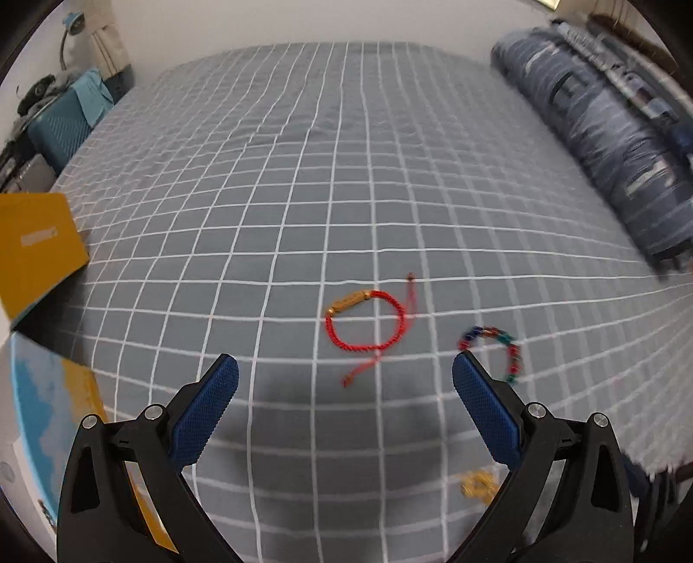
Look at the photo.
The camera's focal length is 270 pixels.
How far away from the viewer does the gold tube sit?
22.8 cm
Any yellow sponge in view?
no
